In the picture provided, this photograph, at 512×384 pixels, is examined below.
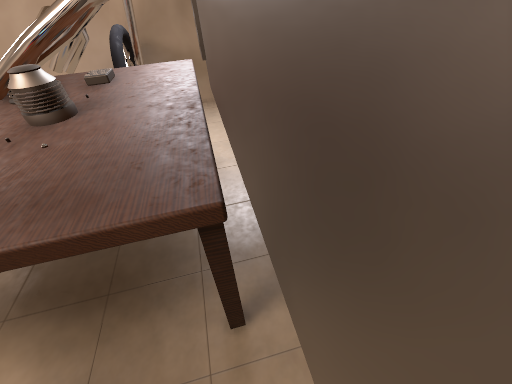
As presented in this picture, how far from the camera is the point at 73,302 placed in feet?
4.04

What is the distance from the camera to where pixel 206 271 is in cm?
131.7

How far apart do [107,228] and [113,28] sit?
2.37 m

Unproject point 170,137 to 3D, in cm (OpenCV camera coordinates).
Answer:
(-29.9, -19.1, 84.7)

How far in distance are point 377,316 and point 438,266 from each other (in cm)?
6.9

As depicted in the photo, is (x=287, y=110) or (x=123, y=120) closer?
(x=287, y=110)

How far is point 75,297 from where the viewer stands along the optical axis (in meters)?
1.25

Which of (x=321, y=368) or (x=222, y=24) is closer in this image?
(x=321, y=368)

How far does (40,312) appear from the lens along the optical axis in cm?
120.1

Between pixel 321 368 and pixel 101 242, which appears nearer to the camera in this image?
pixel 321 368

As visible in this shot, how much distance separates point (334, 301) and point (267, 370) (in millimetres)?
969

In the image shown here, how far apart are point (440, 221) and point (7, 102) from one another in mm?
1896

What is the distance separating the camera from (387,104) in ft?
0.34

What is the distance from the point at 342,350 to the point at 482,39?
237 mm

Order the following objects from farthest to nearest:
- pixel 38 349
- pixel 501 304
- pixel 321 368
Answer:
pixel 38 349 → pixel 321 368 → pixel 501 304

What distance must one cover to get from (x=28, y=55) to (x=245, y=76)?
4.902 feet

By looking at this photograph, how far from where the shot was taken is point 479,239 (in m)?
0.08

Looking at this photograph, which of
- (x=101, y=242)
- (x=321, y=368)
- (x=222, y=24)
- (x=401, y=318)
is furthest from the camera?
(x=101, y=242)

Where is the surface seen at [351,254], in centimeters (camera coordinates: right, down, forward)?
(6.4, 4.2, 16.3)

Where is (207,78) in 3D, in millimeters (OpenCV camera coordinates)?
(-630, -1474, 3143)

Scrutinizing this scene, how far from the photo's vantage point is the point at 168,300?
47.48 inches

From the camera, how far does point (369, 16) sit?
0.339ft

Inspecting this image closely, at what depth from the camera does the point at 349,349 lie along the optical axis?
0.20 m
